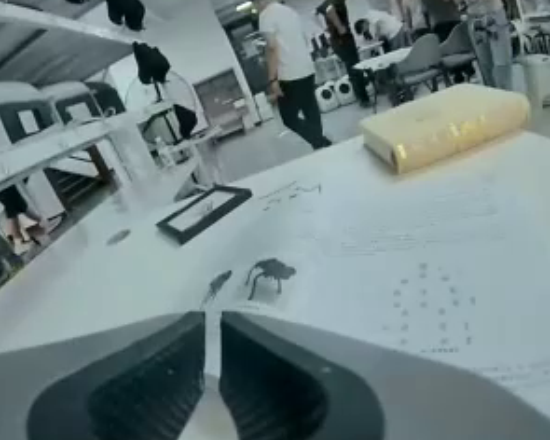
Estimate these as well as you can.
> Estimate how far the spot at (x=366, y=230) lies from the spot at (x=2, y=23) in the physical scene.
roughly 1045 millimetres
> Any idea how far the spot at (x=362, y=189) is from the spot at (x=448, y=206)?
roughly 117 millimetres
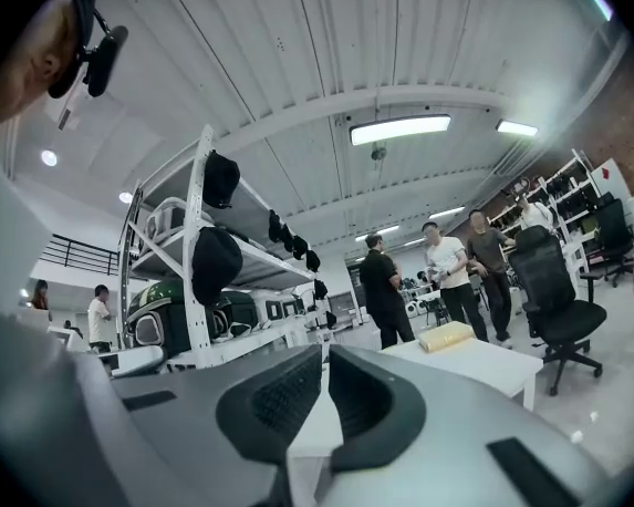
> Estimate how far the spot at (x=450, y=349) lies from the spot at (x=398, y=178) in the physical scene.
roughly 3074 millimetres
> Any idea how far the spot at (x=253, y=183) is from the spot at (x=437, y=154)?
roughly 3008 millimetres
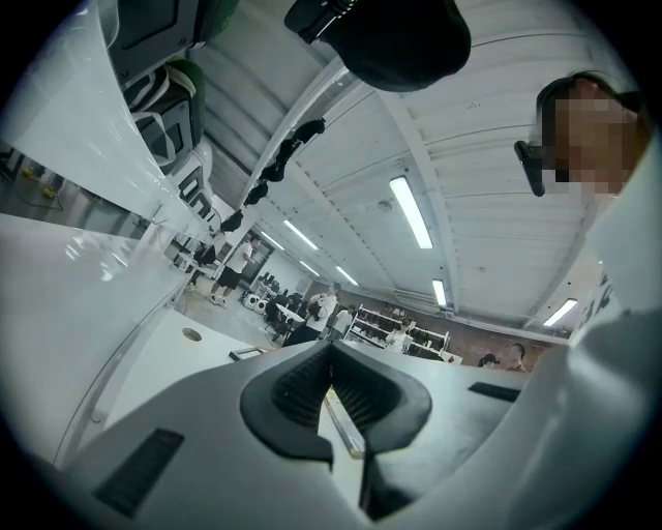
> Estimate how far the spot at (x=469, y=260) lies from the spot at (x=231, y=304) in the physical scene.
roughly 4950 millimetres
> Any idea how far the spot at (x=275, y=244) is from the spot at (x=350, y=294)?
roughly 2818 millimetres
